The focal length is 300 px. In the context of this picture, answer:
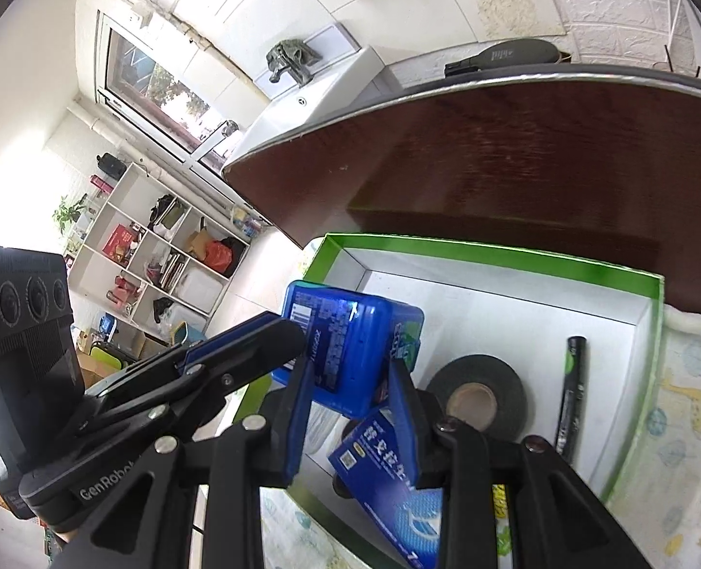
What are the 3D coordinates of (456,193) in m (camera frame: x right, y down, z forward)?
(0.064, -0.055, 0.165)

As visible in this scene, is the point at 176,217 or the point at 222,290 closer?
the point at 176,217

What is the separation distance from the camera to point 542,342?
0.587ft

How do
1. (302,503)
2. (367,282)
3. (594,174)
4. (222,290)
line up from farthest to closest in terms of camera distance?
(222,290) > (367,282) > (302,503) > (594,174)

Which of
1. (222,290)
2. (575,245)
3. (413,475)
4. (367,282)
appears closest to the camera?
(413,475)

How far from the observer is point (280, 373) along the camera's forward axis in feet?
0.45

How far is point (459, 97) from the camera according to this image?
0.10 meters

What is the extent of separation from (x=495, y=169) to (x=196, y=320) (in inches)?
91.64

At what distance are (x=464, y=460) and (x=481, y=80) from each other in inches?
5.23

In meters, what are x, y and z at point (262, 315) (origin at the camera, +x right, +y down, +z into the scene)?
(-0.044, 0.015, 0.142)

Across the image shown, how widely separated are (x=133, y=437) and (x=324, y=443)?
0.22 m

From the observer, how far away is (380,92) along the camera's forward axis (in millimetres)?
611

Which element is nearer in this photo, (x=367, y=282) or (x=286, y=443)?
(x=286, y=443)

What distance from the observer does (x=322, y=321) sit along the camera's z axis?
12.6cm

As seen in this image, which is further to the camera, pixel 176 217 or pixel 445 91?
pixel 176 217

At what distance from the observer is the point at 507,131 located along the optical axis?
0.345 ft

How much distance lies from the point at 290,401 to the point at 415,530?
124mm

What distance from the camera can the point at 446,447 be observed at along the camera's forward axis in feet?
0.23

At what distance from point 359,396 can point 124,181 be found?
2272mm

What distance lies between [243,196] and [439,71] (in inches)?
21.64

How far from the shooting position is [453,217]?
0.19 m

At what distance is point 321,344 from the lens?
0.409 feet

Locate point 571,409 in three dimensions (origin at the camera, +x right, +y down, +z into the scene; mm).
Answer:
(137, 76, 135)
